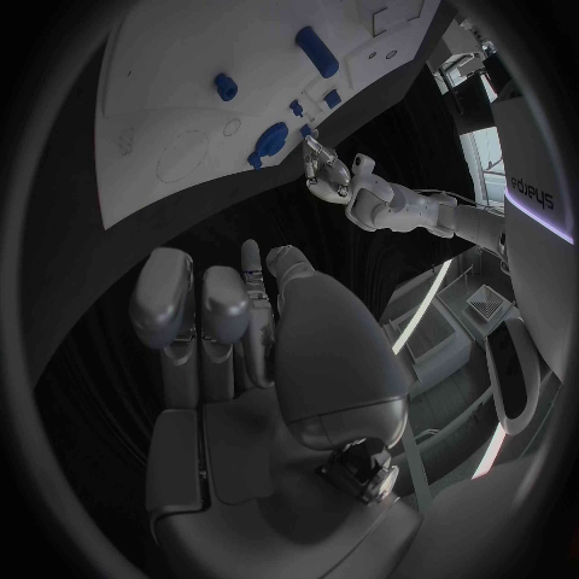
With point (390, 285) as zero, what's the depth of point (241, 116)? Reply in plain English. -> Close to -1135 millimetres.
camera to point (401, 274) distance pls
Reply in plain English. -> Somewhere near 1265 millimetres.
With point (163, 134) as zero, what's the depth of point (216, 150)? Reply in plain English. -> Something like 82 millimetres.
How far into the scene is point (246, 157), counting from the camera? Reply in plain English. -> Maybe 256 millimetres.
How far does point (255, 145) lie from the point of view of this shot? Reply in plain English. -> It's 235 millimetres away.
